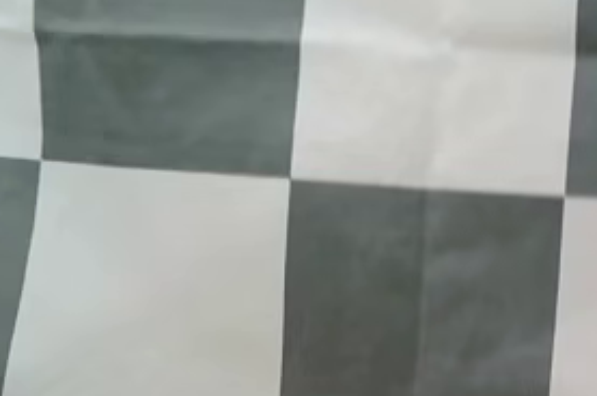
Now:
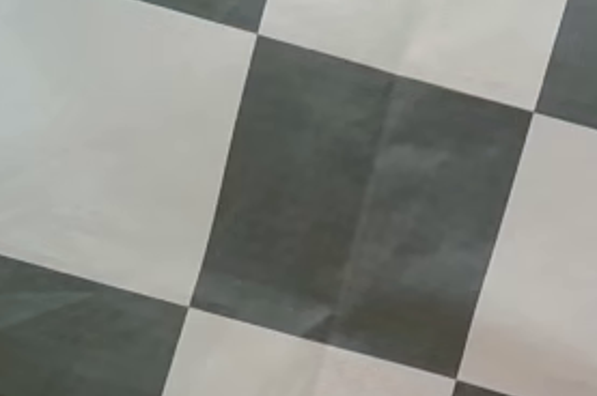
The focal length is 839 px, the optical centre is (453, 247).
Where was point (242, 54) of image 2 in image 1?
[280, 200]
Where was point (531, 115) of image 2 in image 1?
[562, 199]
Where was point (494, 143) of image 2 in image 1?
[533, 233]
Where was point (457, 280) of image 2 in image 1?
[525, 374]
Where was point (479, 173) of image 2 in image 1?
[524, 265]
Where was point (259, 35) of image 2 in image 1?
[292, 179]
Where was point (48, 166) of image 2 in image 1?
[122, 341]
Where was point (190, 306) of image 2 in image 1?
out of view
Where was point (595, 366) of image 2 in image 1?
out of view
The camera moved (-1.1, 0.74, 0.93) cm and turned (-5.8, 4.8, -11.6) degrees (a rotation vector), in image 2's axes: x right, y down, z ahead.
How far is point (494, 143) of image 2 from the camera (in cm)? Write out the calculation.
Same point in image 1: (533, 233)
Lens distortion: small
With the camera's turn undone = (533, 233) rotated by (5.8, -4.8, 11.6) degrees = (473, 158)
Parallax in x = 473 − 494 = -21 px
Pixels from centre = 473 − 453 = 20 px
Depth = (focal length × move right − pixels from centre × move ahead) / parallax = (839 × (-1.1) − 20 × 0.93) / (-21) = (-922.9 − 18.6) / (-21) = -941.5 / (-21) = 44.8 cm
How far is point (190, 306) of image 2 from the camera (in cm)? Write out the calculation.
Same point in image 1: out of view, so can't triangulate
Depth ≈ 46.7 cm
